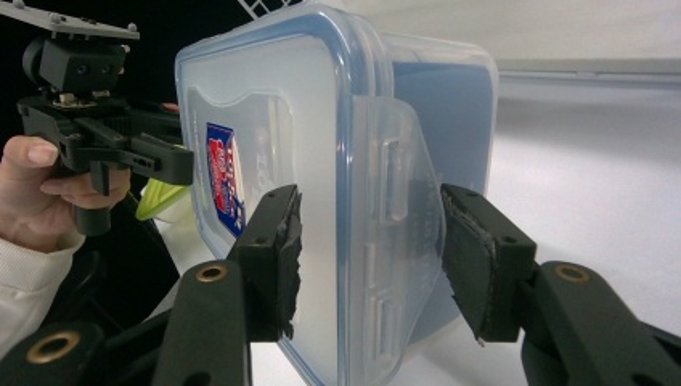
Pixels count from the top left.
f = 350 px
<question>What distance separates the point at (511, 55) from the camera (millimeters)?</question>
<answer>221 millimeters</answer>
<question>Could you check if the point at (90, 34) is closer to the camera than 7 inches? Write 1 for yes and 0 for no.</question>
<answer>0</answer>
